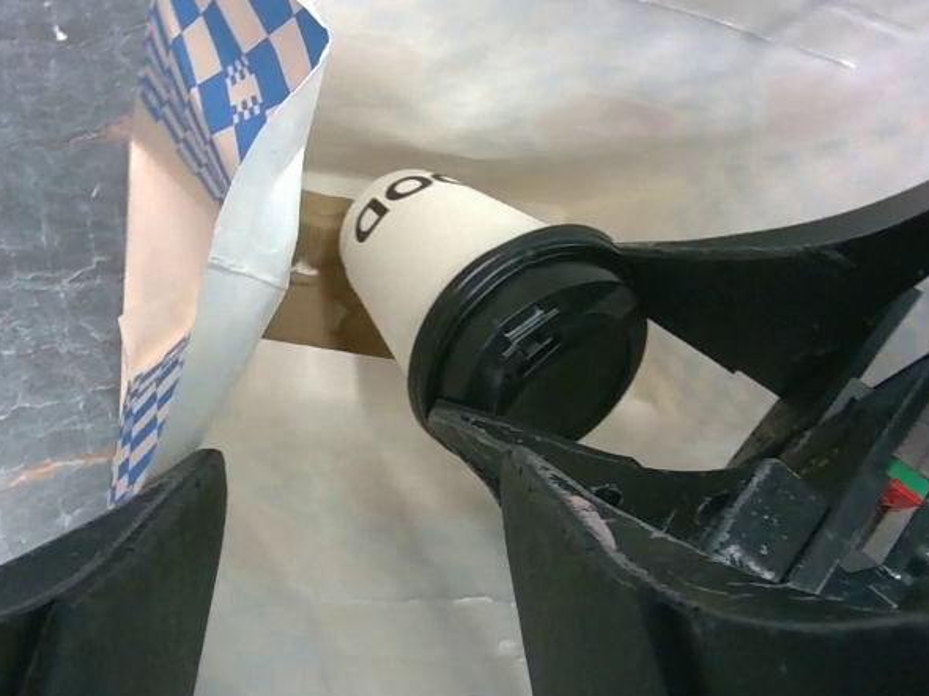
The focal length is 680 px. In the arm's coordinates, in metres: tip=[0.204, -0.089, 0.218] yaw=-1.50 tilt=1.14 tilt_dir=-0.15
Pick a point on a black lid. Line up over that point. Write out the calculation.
Black lid: at (532, 331)
Where the gripper would land: (188, 498)
Offset right in the image ≈ 0.070 m
Offset up in the image ≈ 0.045 m
Image right, in the arm's axes = (cos(yaw), sin(yaw)) = (cos(-1.50), sin(-1.50)) = (0.071, -0.997)
Image up, in the arm's axes = (-sin(yaw), cos(yaw)) = (0.997, 0.071)
Move = offset right × image right + offset up × image up = 0.070 × (0.071, -0.997) + 0.045 × (0.997, 0.071) = (0.050, -0.067) m
Goal = tip + move = (0.204, -0.089) + (0.050, -0.067) = (0.254, -0.156) m
Length of the move = √(0.050² + (-0.067)²) = 0.084 m
Lined up to begin with (within 0.02 m)? 0.084 ≥ 0.02, so no
